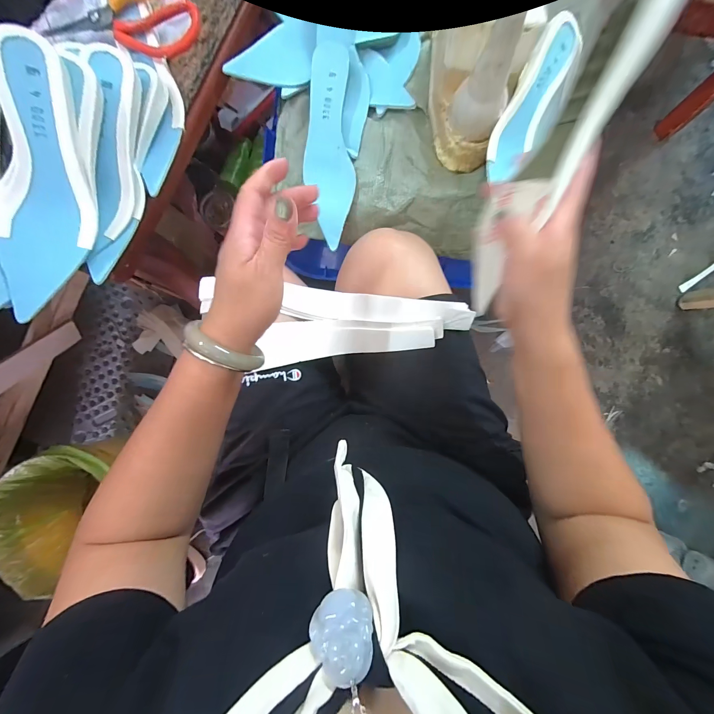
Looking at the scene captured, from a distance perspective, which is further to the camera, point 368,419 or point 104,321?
point 104,321

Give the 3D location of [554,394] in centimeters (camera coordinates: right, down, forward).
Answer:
(18.2, 3.4, 27.7)

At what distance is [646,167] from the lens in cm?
86.0

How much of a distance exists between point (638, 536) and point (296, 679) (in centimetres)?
28.4

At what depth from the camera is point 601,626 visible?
0.511 feet

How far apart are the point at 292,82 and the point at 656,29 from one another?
41.2 cm

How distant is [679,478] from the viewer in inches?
33.43

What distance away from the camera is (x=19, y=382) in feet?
2.081

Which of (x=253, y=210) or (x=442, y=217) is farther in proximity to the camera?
(x=442, y=217)

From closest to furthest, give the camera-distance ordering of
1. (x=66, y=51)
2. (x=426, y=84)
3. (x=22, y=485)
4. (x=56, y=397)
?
(x=66, y=51)
(x=426, y=84)
(x=22, y=485)
(x=56, y=397)

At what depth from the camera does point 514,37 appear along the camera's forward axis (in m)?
0.307

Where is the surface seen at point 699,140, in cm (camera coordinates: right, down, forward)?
(98.3, -62.2, 86.5)

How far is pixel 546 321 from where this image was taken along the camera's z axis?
25.5cm

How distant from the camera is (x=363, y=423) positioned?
1.226ft

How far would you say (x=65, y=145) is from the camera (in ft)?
0.989

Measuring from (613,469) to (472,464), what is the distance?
12.9 centimetres

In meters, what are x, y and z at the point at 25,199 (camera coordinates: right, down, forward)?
(-0.331, -0.158, 0.301)

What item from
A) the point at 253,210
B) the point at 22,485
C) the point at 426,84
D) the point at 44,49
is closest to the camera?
the point at 253,210

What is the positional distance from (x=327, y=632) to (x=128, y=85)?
1.741 feet

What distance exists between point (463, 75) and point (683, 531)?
3.986 feet

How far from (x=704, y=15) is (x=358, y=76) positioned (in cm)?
68.0

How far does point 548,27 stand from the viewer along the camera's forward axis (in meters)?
0.349
